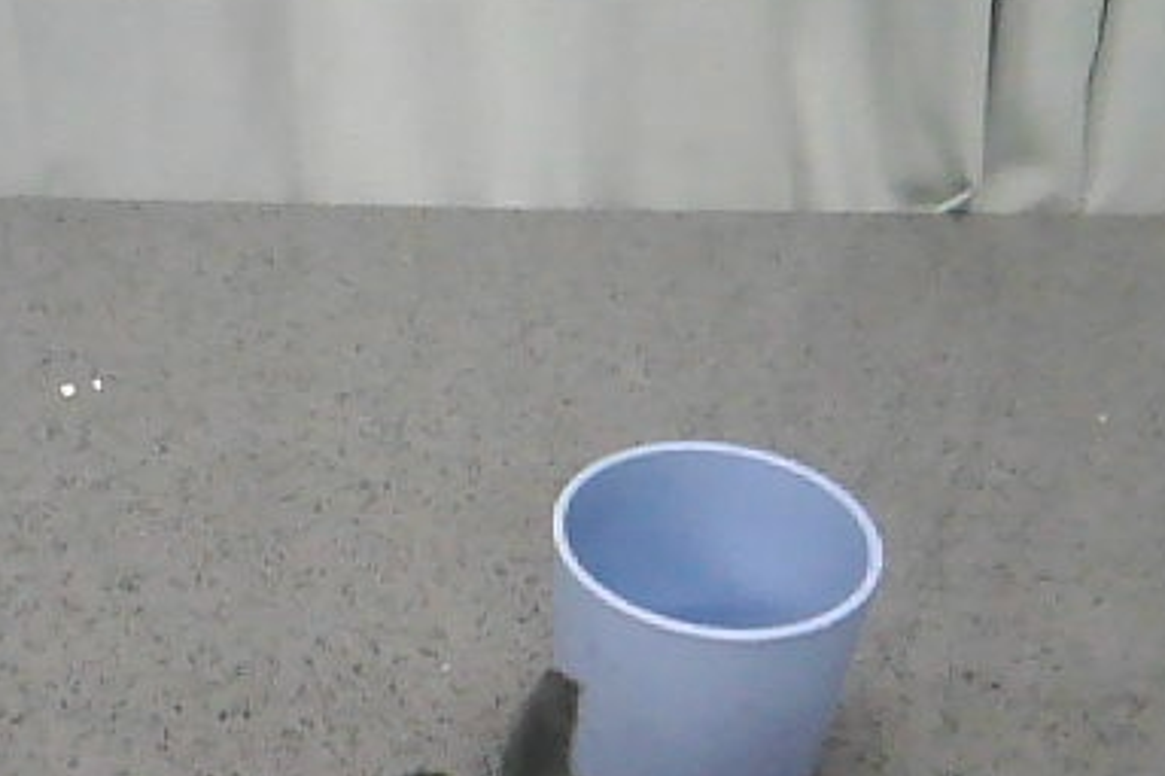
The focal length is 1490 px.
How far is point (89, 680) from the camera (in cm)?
46.1
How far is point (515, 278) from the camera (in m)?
0.691
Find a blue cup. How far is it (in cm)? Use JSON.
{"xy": [719, 579], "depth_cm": 41.0}
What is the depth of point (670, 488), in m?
0.391
